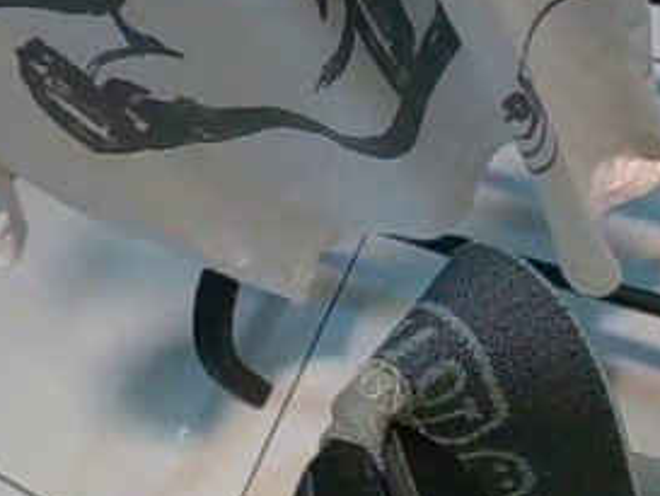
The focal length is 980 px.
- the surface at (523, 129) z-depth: 17.1 inches
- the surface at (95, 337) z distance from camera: 38.6 inches
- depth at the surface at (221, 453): 34.1 inches
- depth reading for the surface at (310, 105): 20.5 inches
